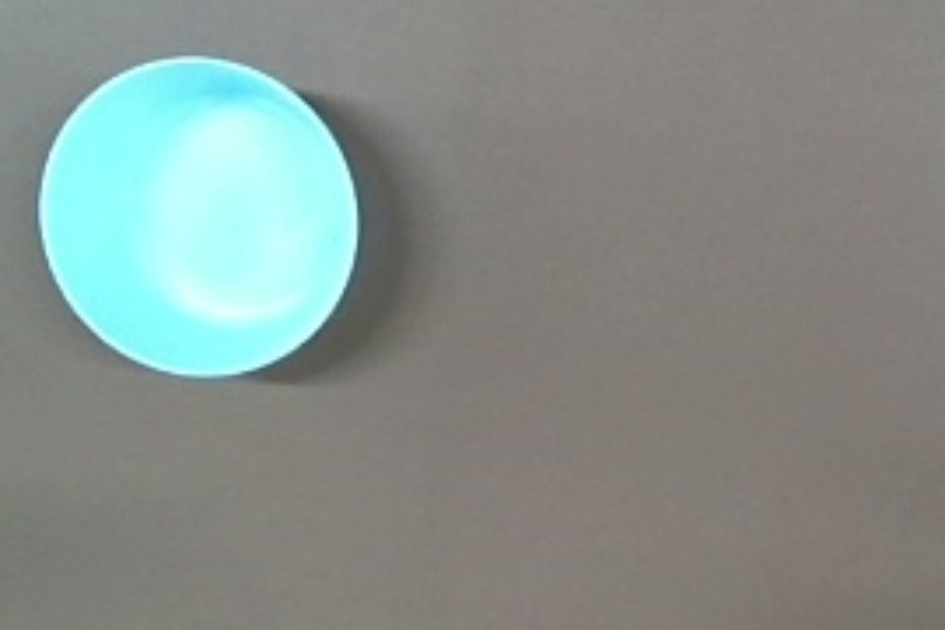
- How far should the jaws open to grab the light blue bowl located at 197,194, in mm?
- 117 millimetres.
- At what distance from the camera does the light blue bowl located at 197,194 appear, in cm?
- 54.2 centimetres.
